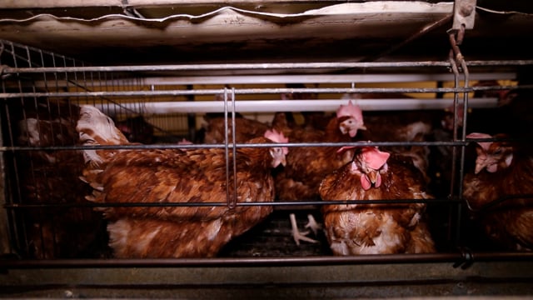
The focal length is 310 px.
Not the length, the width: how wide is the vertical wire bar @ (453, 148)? 5 millimetres
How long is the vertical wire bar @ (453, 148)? 251 millimetres
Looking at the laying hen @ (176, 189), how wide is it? 180 millimetres
